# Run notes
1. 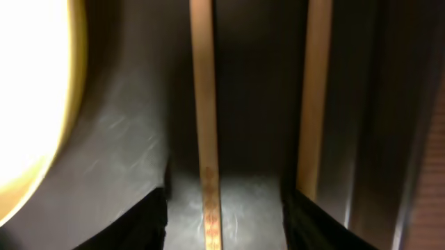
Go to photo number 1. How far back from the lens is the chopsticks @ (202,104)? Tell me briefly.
Looks like 8.9cm.
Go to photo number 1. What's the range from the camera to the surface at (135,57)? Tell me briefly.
Around 8.8cm.
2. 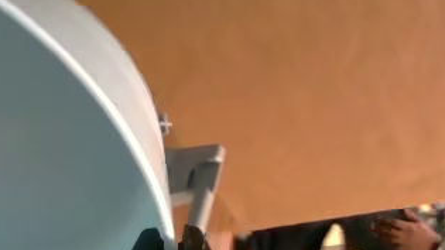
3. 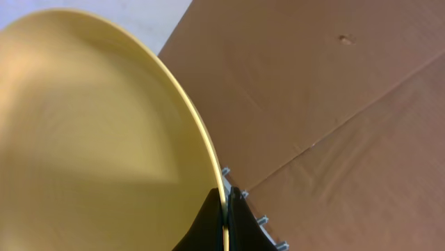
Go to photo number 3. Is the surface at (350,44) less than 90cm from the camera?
yes
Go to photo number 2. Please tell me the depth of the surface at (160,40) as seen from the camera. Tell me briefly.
Roughly 40.4cm from the viewpoint.
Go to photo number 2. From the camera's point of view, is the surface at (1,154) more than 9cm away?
yes
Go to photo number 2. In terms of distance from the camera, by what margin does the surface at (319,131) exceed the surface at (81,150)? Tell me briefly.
by 32.9cm
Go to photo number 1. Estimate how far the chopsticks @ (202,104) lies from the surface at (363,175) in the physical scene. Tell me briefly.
Around 7.6cm, point to point.
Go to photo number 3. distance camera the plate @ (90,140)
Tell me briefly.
Maybe 13.0cm.
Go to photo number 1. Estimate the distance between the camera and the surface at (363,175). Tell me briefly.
9.7cm.
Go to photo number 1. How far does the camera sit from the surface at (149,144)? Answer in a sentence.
The surface at (149,144) sits about 9.6cm away.
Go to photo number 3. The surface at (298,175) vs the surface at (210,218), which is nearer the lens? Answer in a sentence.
The surface at (210,218) is closer.
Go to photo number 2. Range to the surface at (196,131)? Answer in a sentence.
It's roughly 47.2cm from the lens.
